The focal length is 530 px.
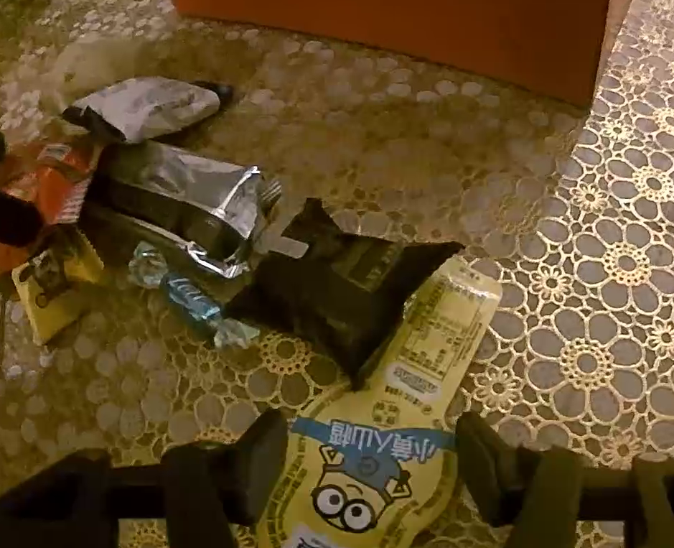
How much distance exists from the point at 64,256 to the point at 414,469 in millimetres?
170

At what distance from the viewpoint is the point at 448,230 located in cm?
20.9

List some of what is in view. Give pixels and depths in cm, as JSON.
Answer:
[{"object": "yellow pouch", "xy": [385, 456], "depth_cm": 14.2}]

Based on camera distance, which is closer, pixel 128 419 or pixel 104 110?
pixel 128 419

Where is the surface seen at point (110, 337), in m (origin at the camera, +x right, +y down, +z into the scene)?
(-0.098, 0.027, 0.215)

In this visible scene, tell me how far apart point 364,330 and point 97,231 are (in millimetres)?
159

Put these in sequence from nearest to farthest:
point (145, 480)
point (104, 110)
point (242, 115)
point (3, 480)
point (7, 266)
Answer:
1. point (145, 480)
2. point (3, 480)
3. point (7, 266)
4. point (104, 110)
5. point (242, 115)

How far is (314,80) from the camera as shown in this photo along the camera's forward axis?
0.890ft

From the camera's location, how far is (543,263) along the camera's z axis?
7.61 inches

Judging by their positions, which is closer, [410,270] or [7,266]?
[410,270]

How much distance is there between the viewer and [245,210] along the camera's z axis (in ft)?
0.70

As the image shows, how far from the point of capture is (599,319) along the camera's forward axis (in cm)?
17.7

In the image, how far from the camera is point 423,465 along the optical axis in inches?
5.53

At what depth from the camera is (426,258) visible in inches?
6.47

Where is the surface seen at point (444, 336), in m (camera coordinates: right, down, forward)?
(0.032, 0.019, 0.158)

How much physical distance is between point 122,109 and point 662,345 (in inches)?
10.18

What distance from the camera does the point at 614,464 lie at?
15.1 centimetres

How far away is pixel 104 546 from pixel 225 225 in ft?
0.53
